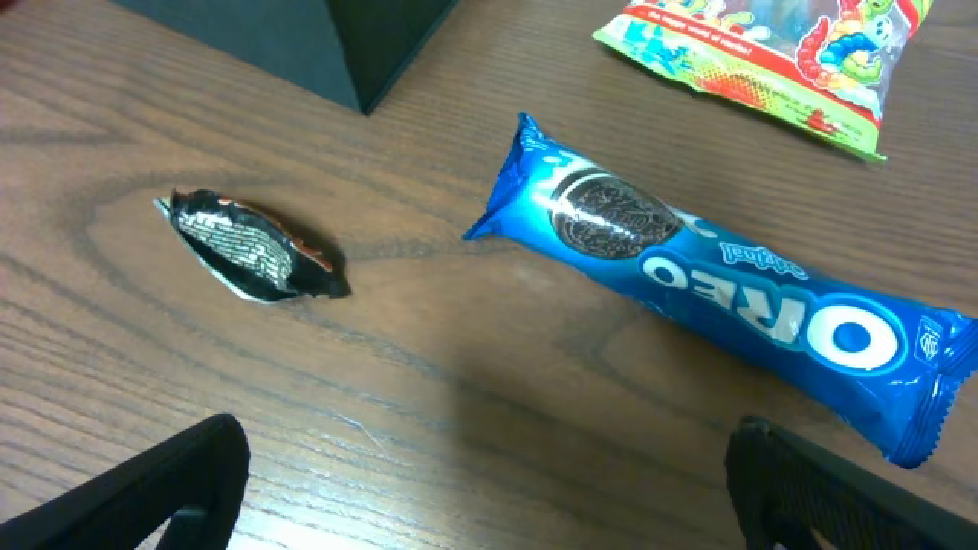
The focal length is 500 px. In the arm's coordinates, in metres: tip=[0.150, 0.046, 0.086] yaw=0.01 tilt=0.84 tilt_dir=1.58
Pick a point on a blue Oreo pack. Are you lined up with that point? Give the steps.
Blue Oreo pack: pixel (874, 350)
Spot straight below the gripper: (483, 472)
Offset right in the picture: about 0.128 m
Offset up in the picture: about 0.037 m
Picture right, in the arm's axes = (cos(yaw), sin(yaw)) = (cos(0.01), sin(0.01)) = (1.000, 0.010)
Picture up, in the arm's axes = (-sin(yaw), cos(yaw)) = (-0.010, 1.000)
Move = offset right * picture right + offset up * picture up = 0.128 * (1.000, 0.010) + 0.037 * (-0.010, 1.000) = (0.128, 0.038) m
New position = tip + move = (0.150, 0.046) + (0.128, 0.038) = (0.278, 0.084) m
Length of the move = sqrt(0.128^2 + 0.038^2) = 0.134 m
Lined up (within 0.02 m)? 0.134 >= 0.02, so no
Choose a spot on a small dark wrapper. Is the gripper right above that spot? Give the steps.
Small dark wrapper: pixel (260, 260)
Spot straight below the gripper: (483, 472)
Offset right in the picture: about -0.086 m
Offset up in the picture: about 0.074 m
Picture right, in the arm's axes = (cos(yaw), sin(yaw)) = (cos(0.01), sin(0.01)) = (1.000, 0.010)
Picture up, in the arm's axes = (-sin(yaw), cos(yaw)) = (-0.010, 1.000)
Move = offset right * picture right + offset up * picture up = -0.086 * (1.000, 0.010) + 0.074 * (-0.010, 1.000) = (-0.087, 0.073) m
New position = tip + move = (0.150, 0.046) + (-0.087, 0.073) = (0.063, 0.119) m
Length of the move = sqrt((-0.087)^2 + 0.073^2) = 0.114 m
Lined up (within 0.02 m)? 0.114 >= 0.02, so no
